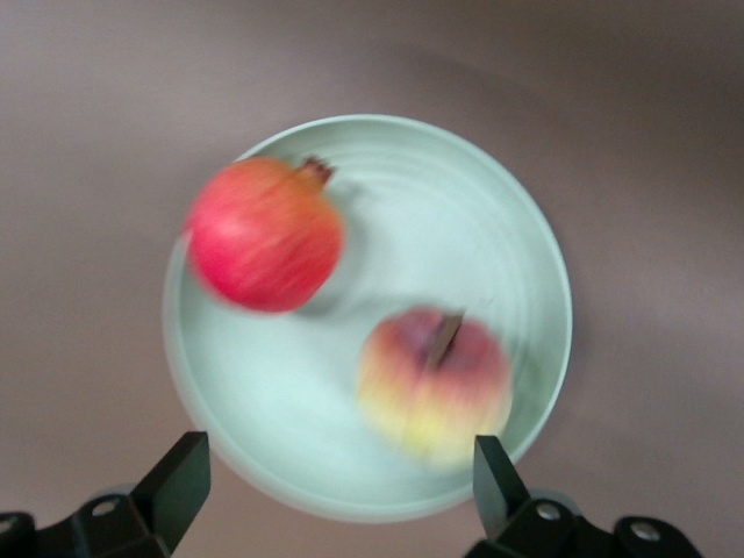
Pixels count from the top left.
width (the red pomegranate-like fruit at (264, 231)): 75 mm
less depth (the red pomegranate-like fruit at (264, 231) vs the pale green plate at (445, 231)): the red pomegranate-like fruit
